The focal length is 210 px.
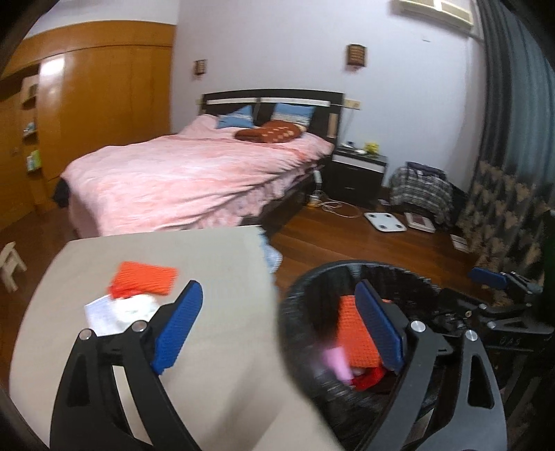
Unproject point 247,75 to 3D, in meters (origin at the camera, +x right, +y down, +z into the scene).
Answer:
(-0.382, -1.876, 2.116)

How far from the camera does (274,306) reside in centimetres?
32.5

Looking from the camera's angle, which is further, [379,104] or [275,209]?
[379,104]

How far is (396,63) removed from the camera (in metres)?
1.366

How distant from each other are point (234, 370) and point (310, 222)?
1.401 metres

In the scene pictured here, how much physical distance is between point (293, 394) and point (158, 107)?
12.679 feet

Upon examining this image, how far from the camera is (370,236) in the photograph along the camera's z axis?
4.777ft

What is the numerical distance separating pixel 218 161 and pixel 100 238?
69.3cm

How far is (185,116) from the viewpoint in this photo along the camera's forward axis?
2.845 m

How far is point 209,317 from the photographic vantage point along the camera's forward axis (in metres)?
0.290

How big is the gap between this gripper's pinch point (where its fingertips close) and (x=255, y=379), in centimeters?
17.6

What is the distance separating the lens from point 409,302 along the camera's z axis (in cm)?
37.7

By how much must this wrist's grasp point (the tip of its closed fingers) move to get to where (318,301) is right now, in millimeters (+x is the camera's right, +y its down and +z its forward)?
(75, 104, 251)

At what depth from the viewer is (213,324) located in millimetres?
281

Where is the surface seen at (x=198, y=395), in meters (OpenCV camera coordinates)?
(-0.097, 0.202, 0.184)

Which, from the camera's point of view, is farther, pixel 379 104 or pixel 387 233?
pixel 379 104

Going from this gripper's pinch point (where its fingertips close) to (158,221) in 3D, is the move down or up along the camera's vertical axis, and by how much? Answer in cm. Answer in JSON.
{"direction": "up", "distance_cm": 5.3}

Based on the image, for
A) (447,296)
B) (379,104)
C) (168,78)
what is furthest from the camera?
(168,78)

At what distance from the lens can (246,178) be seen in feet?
3.231

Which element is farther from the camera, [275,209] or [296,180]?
[296,180]

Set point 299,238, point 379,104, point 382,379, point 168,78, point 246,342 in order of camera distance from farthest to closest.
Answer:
point 168,78
point 379,104
point 299,238
point 382,379
point 246,342

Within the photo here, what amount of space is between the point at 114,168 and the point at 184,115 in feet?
8.408

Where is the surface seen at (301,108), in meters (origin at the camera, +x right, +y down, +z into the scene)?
(0.234, -1.216, 1.921)

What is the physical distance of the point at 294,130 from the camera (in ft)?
5.726

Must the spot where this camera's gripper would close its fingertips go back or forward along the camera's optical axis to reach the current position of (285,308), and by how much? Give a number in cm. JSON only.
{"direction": "forward", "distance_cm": 16.1}

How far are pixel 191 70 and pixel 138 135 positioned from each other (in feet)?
4.253

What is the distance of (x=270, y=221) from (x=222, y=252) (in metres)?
0.822
